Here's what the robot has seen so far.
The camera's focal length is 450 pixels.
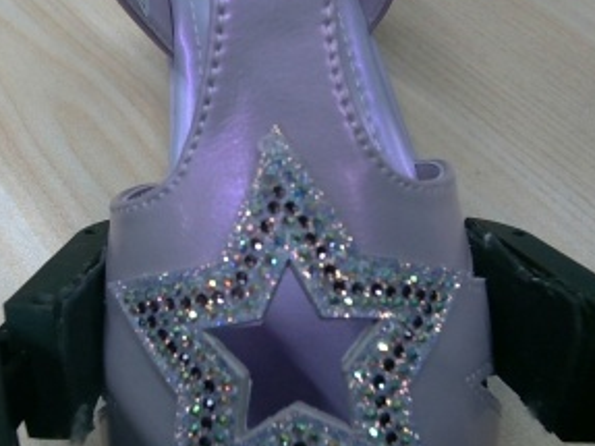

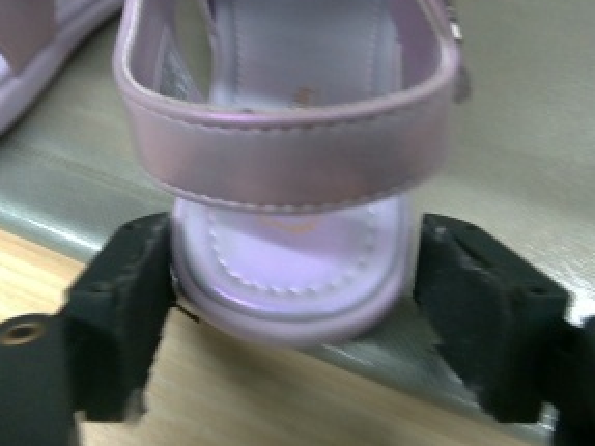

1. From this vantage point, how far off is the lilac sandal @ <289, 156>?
About 62 mm.
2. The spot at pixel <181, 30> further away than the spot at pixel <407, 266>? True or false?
True.
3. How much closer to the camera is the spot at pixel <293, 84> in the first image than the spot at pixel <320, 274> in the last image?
22 mm.
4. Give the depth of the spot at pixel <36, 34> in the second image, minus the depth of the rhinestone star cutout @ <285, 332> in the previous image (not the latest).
60 mm.
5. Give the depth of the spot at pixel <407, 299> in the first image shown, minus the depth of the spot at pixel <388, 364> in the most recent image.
-38 mm.
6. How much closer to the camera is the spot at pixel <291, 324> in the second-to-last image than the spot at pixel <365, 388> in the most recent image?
46 mm.
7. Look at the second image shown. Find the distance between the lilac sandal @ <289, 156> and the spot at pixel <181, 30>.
About 119 mm.
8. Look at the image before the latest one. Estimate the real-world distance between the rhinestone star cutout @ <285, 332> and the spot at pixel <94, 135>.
About 82 mm.
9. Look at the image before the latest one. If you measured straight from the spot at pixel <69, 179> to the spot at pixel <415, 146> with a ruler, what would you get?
About 89 mm.
